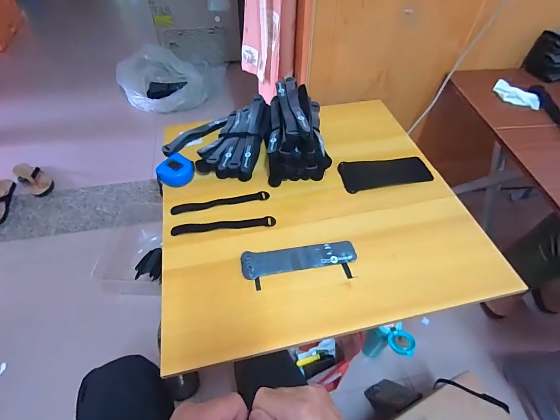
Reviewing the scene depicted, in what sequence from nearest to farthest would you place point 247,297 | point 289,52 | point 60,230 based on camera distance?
point 247,297 < point 289,52 < point 60,230

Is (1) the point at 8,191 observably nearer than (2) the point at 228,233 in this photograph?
No

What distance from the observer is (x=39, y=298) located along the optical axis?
1.036 metres

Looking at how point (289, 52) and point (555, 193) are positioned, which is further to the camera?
point (289, 52)

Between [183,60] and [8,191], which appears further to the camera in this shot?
[183,60]

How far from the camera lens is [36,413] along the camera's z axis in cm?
86.3

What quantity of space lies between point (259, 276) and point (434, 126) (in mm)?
995

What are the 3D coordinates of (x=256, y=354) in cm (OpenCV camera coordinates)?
(-3.5, 21.8, 46.9)

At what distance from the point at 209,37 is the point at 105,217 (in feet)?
4.131

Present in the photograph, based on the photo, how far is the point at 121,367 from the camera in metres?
0.527

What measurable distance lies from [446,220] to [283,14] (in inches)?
27.31

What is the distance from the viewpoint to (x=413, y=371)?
0.901 meters

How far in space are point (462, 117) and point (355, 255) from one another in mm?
837

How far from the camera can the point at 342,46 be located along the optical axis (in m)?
0.814

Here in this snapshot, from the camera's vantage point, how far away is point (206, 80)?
1.842m

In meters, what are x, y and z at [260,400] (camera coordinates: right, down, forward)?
(-0.020, 0.191, 0.313)

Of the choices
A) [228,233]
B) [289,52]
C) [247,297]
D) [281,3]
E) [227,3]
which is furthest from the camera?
[227,3]

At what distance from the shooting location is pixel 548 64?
2.821 ft

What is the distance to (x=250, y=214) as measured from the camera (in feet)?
2.058

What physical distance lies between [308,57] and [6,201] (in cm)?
129.7

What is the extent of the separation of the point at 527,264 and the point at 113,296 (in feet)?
4.051

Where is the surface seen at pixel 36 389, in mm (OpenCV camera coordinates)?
(-690, 509, 883)

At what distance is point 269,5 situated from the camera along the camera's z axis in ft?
2.815
